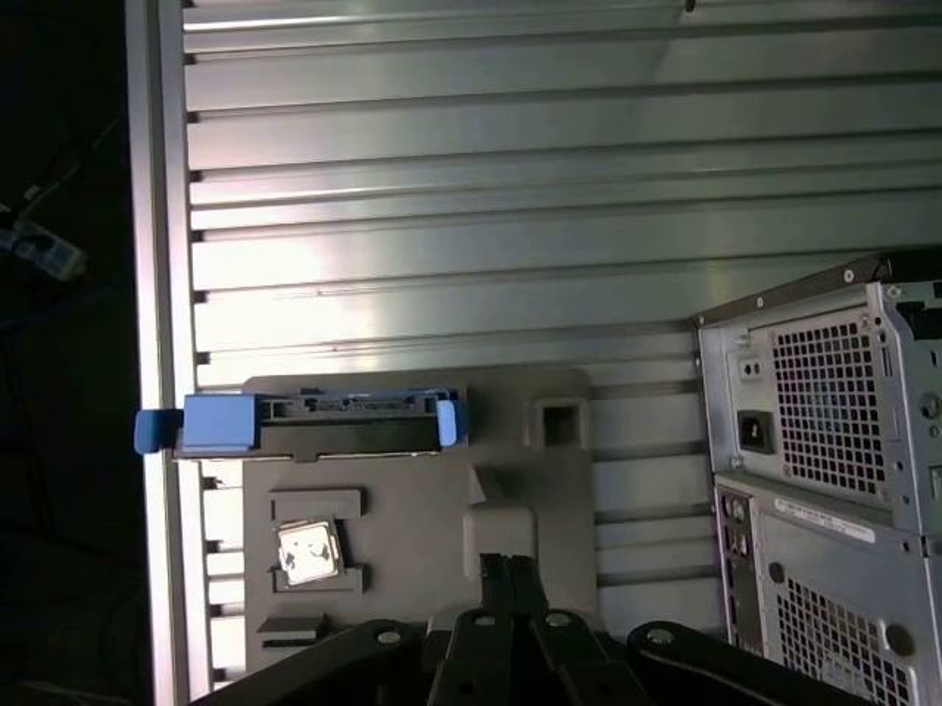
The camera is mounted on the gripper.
[request] In the real world, how wide is the small silver chip at column 311, row 552? Tell me briefly.
[reply] Something like 3.7 cm.
[request] camera to the grey fixture tray at column 429, row 502 distance pls
Answer in a sentence.
[reply] The depth is 36.1 cm.
[request] Where along the depth axis is the disk at column 346, row 427, counting from the camera? Tell me briefly.
[reply] 21.6 cm, roughly.
